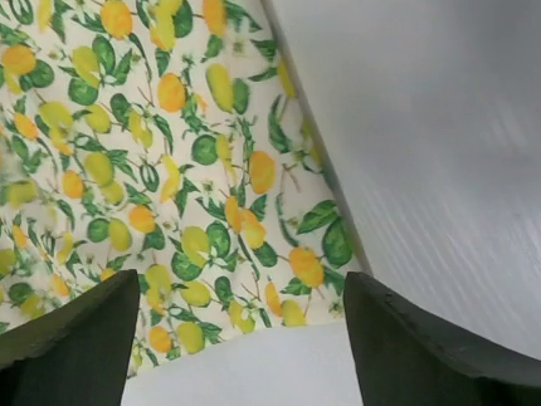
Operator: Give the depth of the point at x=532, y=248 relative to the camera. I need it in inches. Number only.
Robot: 7.6
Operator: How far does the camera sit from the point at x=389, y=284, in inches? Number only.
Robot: 9.2
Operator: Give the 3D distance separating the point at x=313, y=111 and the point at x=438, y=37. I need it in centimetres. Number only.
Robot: 6.1
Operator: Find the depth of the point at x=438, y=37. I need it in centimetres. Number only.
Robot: 18.7
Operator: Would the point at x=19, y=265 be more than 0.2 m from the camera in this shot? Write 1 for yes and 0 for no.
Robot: 1
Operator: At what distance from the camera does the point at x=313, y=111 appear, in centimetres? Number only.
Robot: 22.4
